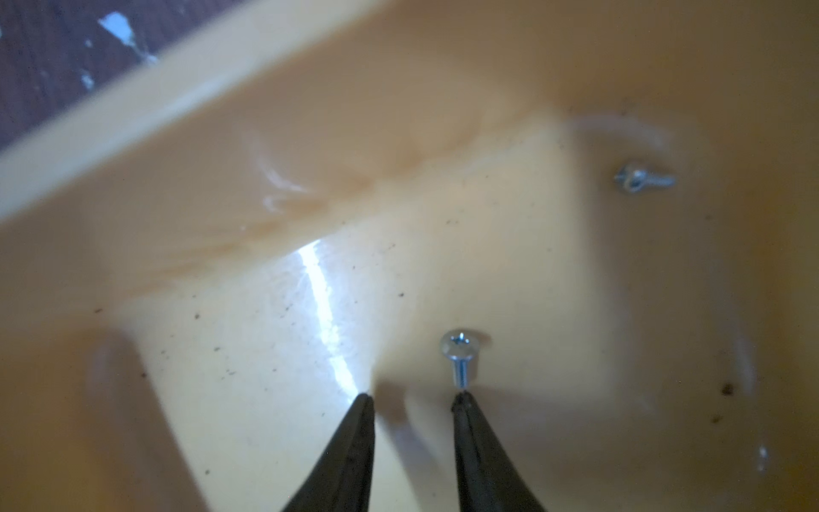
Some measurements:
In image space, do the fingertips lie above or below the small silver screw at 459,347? below
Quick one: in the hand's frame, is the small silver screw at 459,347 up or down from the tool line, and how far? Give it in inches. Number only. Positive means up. 0.8
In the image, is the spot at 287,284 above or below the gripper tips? above
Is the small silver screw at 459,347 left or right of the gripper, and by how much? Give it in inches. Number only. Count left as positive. -0.6
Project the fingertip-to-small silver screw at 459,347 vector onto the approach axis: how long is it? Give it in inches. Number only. 0.4
